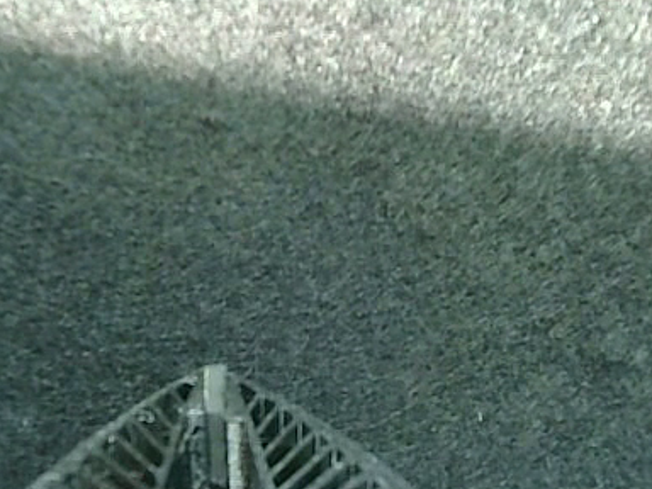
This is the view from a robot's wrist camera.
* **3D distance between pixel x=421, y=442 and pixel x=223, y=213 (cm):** 5
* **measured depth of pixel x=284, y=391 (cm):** 12
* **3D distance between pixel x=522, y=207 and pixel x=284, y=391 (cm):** 5
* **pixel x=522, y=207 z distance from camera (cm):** 13
